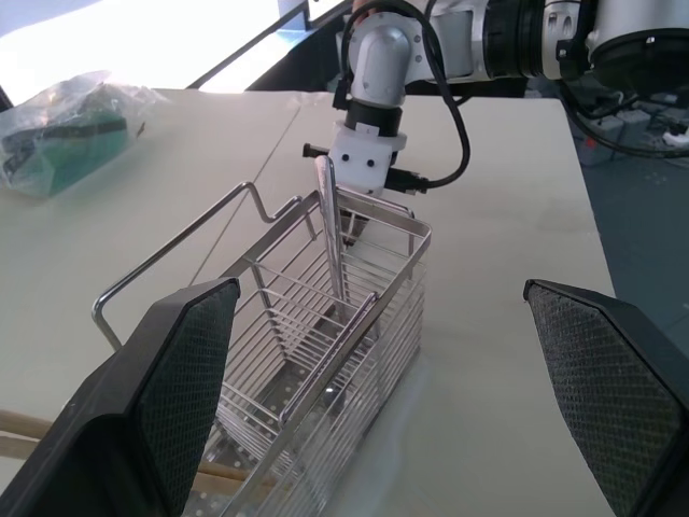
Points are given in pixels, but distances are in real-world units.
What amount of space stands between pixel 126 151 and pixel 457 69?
0.499 meters

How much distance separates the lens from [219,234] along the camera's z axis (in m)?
0.455

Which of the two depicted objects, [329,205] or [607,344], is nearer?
[607,344]

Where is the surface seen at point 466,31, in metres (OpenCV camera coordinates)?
(0.087, -0.163, 0.299)

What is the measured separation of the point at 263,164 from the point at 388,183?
272 millimetres

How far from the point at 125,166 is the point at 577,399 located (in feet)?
2.074

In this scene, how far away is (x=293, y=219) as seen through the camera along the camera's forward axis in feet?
0.839

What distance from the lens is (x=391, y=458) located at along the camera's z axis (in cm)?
28.1

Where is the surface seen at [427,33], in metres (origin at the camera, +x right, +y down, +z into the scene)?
(0.058, -0.158, 0.293)

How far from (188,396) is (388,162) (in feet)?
0.890

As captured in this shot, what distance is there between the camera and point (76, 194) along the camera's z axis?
1.786 ft

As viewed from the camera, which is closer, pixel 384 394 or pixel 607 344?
pixel 607 344

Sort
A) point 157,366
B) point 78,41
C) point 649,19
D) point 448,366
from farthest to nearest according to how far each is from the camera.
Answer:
point 78,41, point 448,366, point 649,19, point 157,366

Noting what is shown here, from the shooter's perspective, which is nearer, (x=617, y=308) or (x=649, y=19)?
(x=617, y=308)

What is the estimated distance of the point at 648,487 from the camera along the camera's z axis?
62mm

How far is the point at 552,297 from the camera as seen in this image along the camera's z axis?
0.091 m

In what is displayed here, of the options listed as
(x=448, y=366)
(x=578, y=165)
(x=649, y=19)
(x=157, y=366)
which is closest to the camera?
(x=157, y=366)

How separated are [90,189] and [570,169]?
0.598 meters

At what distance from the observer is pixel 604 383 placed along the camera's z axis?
0.236 feet

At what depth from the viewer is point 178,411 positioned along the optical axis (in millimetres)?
68

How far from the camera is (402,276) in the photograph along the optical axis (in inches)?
8.59

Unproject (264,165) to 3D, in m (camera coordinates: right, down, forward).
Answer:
(-0.103, -0.124, 0.553)

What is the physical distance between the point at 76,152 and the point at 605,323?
628 mm
